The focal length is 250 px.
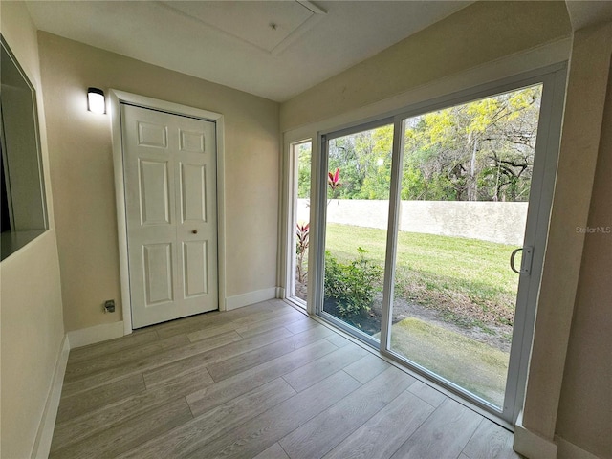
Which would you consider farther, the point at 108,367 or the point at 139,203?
the point at 139,203

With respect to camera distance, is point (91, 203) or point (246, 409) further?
point (91, 203)

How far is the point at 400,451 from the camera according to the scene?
4.30 feet

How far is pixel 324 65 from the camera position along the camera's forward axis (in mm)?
2225

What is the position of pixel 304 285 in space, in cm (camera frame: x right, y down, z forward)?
(-2, 76, 339)

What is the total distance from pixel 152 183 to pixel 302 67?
1.78 metres

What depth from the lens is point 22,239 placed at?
1336 millimetres

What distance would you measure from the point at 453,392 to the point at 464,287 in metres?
0.73

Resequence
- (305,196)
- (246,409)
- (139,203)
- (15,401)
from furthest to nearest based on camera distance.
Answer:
(305,196), (139,203), (246,409), (15,401)

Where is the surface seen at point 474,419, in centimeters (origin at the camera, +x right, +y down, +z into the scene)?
(103, 115, 152)

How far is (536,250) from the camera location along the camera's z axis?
53.3 inches

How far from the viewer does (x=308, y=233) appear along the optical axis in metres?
3.04

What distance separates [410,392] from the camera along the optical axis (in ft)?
5.64

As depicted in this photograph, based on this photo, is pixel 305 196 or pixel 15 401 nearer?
pixel 15 401

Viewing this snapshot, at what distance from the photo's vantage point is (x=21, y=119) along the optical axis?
61.4 inches

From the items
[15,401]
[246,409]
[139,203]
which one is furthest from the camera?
[139,203]

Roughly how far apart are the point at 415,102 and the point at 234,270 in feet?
8.09

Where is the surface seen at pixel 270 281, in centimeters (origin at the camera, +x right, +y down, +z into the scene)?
(-48, 69, 331)

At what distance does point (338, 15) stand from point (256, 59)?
838 millimetres

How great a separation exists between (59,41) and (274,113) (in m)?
1.90

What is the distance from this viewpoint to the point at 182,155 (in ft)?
8.29

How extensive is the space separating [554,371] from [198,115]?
3.25 meters

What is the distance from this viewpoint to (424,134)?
187 cm
